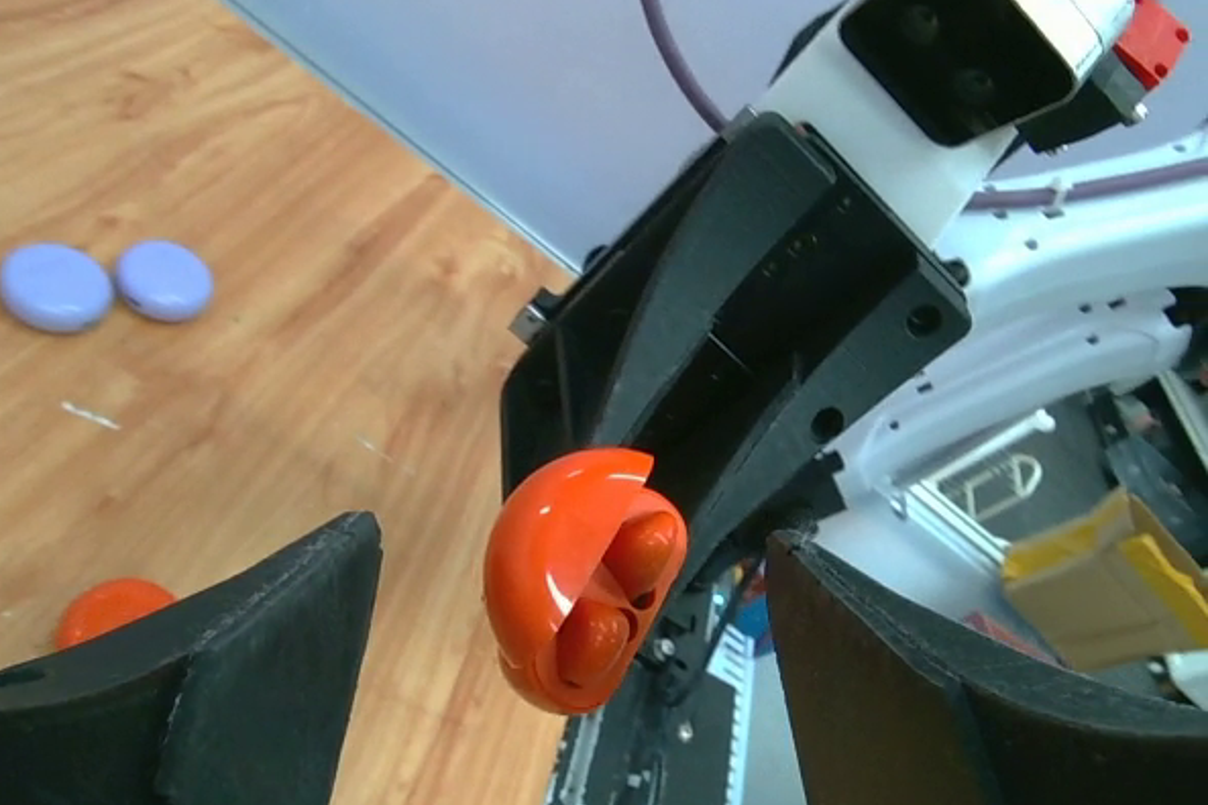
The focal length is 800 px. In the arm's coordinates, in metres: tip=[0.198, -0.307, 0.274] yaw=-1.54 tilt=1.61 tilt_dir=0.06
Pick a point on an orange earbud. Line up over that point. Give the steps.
Orange earbud: pixel (585, 555)
Spot straight below the gripper: (564, 534)
Offset right in the image ≈ 0.000 m
Offset up in the image ≈ -0.009 m
Image right, in the arm's axes = (cos(yaw), sin(yaw)) = (cos(-1.54), sin(-1.54)) = (0.031, -1.000)
Image up, in the arm's axes = (-sin(yaw), cos(yaw)) = (1.000, 0.031)
Move = offset right × image right + offset up × image up = 0.000 × (0.031, -1.000) + (-0.009) × (1.000, 0.031) = (-0.009, 0.000) m
New position = tip + move = (0.198, -0.307) + (-0.009, 0.000) = (0.189, -0.307) m
Length of the move = √((-0.009)² + 0.000²) = 0.009 m
Lined up already (within 0.02 m)? 0.009 < 0.02, so yes
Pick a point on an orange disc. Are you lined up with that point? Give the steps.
Orange disc: pixel (119, 602)
Spot straight below the gripper: (564, 534)
Offset right in the image ≈ -0.071 m
Offset up in the image ≈ 0.078 m (measured parallel to the ground, though from here the point appears below the landing spot)
Image right, in the arm's axes = (cos(yaw), sin(yaw)) = (cos(-1.54), sin(-1.54)) = (0.031, -1.000)
Image up, in the arm's axes = (-sin(yaw), cos(yaw)) = (1.000, 0.031)
Move = offset right × image right + offset up × image up = -0.071 × (0.031, -1.000) + 0.078 × (1.000, 0.031) = (0.076, 0.073) m
New position = tip + move = (0.198, -0.307) + (0.076, 0.073) = (0.274, -0.234) m
Length of the move = √(0.076² + 0.073²) = 0.105 m
Lined up (within 0.02 m)? 0.105 ≥ 0.02, so no
